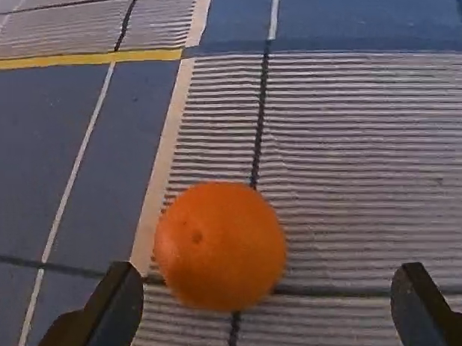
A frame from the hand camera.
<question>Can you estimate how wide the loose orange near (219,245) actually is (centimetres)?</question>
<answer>About 3.8 centimetres.</answer>
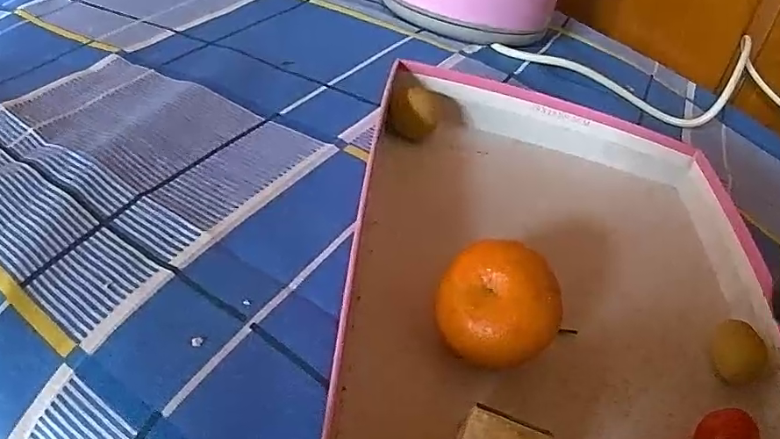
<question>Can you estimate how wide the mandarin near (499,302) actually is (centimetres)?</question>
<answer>About 4.0 centimetres.</answer>
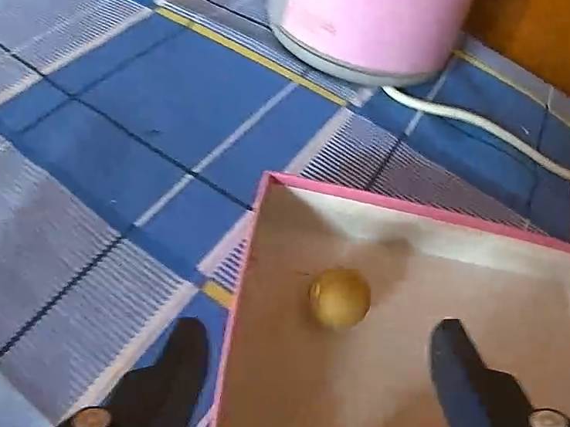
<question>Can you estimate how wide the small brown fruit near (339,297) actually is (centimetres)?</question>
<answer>About 2.5 centimetres.</answer>
